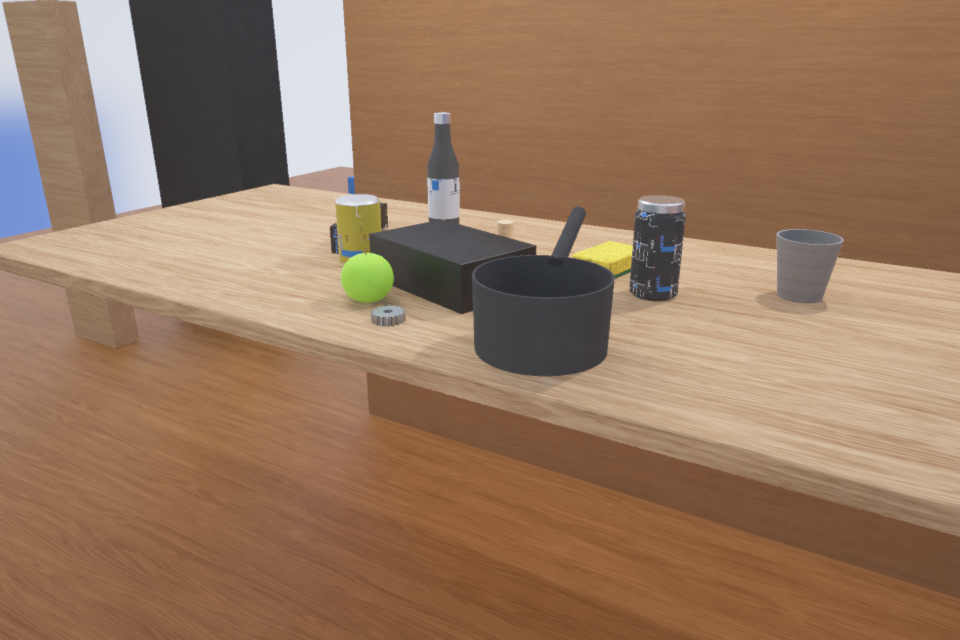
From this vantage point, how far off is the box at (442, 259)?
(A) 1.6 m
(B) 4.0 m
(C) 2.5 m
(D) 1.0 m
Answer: D
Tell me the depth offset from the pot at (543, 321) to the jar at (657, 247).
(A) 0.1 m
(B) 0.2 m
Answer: B
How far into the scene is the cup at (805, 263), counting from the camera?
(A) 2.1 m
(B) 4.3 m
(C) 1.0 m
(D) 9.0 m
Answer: C
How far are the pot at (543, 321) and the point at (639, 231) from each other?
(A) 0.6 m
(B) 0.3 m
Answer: B
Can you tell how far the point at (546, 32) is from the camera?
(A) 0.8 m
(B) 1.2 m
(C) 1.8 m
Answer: C
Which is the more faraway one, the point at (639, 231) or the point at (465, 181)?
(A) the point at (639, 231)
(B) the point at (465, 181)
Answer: B
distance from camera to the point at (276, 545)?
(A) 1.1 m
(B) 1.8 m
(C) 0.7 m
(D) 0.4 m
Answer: B
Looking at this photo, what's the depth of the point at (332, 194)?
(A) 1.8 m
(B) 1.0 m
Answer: A
